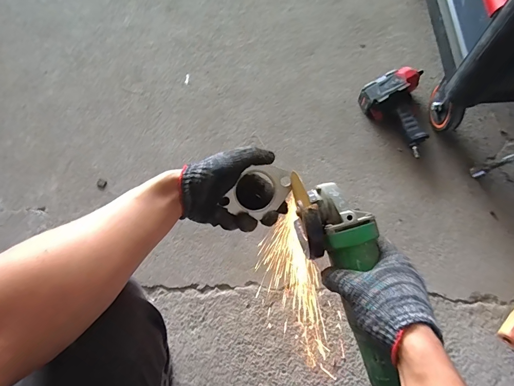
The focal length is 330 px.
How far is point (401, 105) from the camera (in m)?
0.794
